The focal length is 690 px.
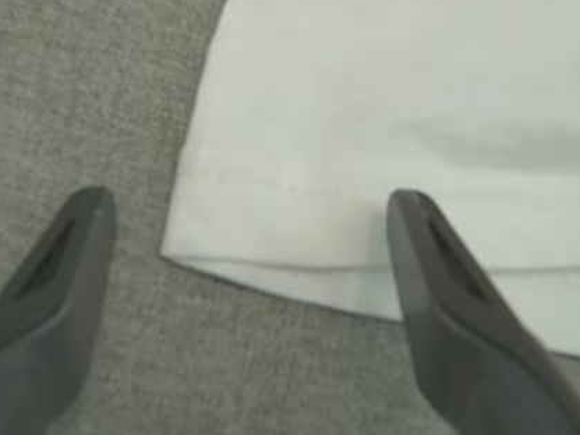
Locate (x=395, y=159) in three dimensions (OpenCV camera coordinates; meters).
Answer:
(0.018, -0.010, 0.115)

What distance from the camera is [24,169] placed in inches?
3.83

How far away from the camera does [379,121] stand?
0.115 metres

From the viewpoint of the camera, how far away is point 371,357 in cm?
10.9

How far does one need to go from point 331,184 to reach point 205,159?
0.021m

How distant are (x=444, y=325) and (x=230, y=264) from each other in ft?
0.112

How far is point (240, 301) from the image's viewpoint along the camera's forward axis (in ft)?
0.340

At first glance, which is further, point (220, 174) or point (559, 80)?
point (559, 80)

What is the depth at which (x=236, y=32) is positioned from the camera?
111 millimetres

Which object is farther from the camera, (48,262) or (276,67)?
(276,67)

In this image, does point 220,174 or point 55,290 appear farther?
point 220,174

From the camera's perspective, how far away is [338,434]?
10.5 centimetres

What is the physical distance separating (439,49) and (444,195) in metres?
0.026

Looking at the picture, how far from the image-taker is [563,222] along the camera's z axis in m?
0.123

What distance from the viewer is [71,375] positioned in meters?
0.081

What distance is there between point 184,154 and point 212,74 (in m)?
0.014

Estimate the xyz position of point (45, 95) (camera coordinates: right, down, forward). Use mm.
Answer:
(-38, -19, 101)
